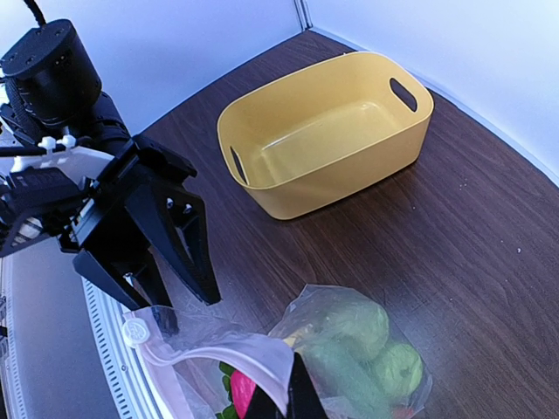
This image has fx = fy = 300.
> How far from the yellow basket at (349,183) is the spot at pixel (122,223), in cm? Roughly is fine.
approx 32 cm
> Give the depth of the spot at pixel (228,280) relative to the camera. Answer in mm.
The camera is 445 mm from the spot at pixel (228,280).
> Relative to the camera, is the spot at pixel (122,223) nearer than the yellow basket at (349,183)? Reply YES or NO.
YES.
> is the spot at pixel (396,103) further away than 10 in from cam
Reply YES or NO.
YES.
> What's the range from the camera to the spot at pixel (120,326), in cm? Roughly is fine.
Roughly 45 cm from the viewpoint.
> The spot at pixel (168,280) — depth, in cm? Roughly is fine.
About 47 cm.
